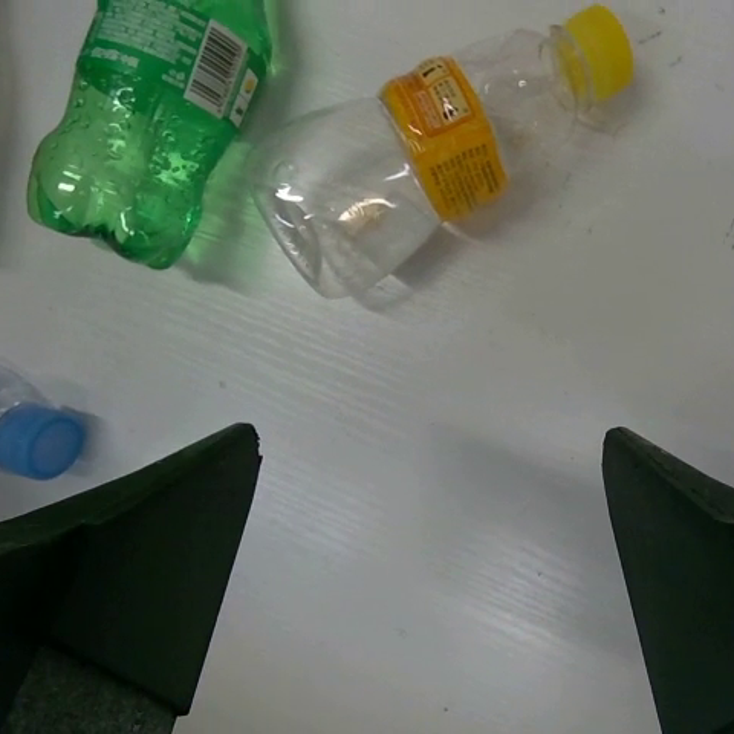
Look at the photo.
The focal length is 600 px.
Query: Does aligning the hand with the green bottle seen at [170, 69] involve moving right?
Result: Nope.
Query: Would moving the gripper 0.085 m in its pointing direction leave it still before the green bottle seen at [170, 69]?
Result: Yep.
